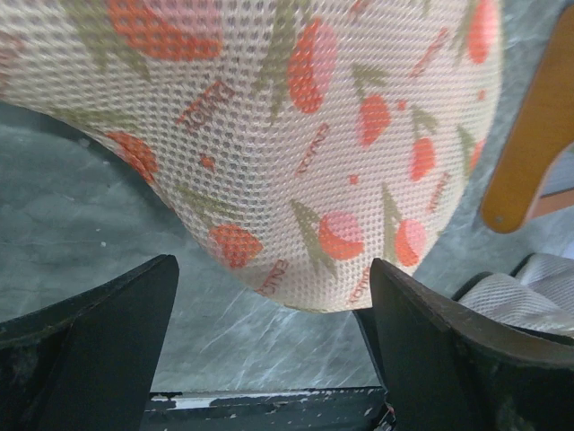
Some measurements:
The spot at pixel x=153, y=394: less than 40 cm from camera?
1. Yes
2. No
1.

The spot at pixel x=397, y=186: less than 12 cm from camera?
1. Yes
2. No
2.

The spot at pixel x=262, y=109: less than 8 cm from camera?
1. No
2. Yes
1.

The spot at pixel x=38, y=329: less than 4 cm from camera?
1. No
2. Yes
1.

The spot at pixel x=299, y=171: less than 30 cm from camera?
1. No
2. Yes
2.

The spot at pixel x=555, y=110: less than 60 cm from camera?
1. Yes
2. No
1.

